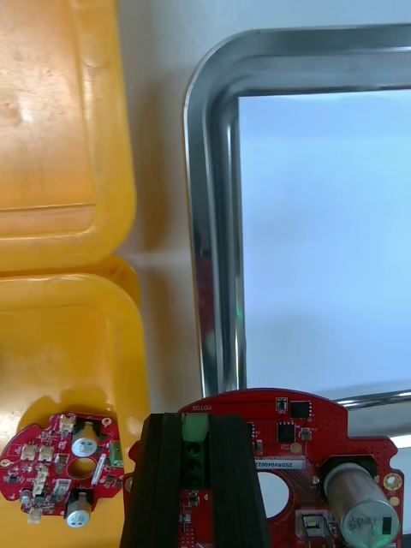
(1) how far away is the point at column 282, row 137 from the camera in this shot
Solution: About 196 millimeters from the camera.
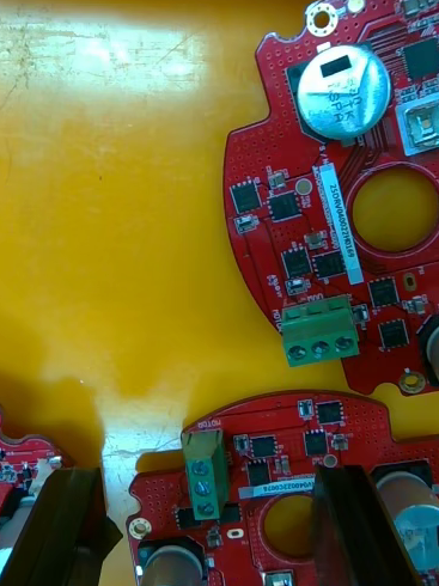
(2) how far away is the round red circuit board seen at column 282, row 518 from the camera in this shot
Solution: About 131 millimeters from the camera.
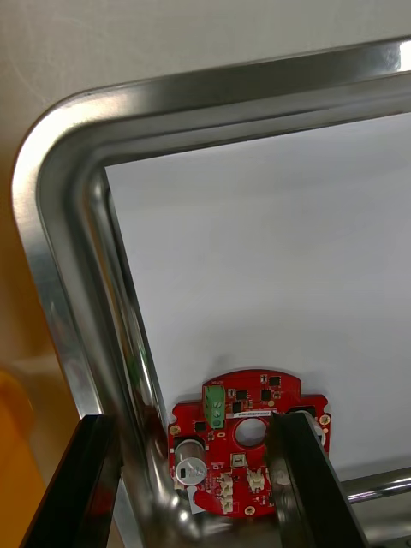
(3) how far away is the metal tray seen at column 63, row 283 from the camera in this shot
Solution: About 130 millimeters from the camera.
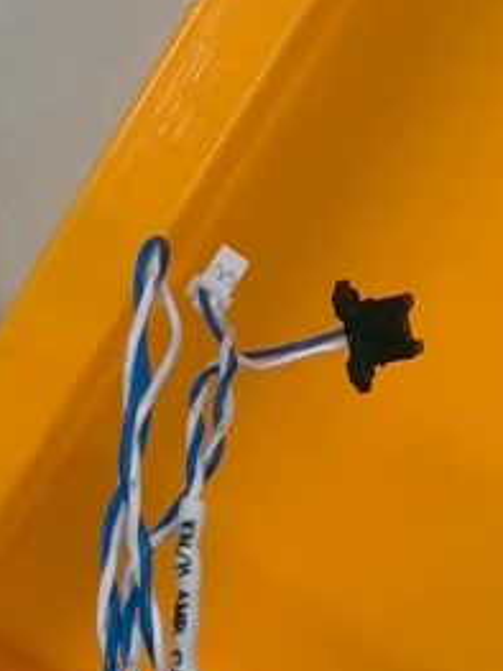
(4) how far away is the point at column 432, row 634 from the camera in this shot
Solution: About 239 millimeters from the camera.
